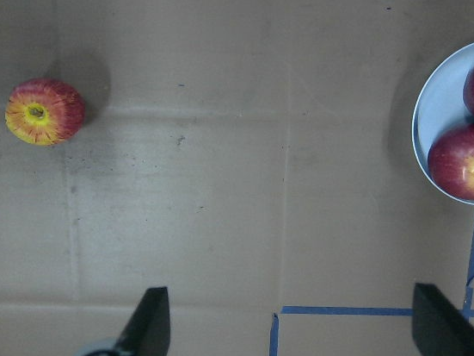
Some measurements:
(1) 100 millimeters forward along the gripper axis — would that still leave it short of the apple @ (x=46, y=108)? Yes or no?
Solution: Yes.
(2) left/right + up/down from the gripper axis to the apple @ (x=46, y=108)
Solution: The gripper should go 222 millimeters left and 78 millimeters up.
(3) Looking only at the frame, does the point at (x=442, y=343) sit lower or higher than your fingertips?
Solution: In the frame, the point at (x=442, y=343) appears lower than the fingertips.
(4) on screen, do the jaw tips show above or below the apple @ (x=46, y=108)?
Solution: In the picture, the jaw tips are below the apple @ (x=46, y=108).
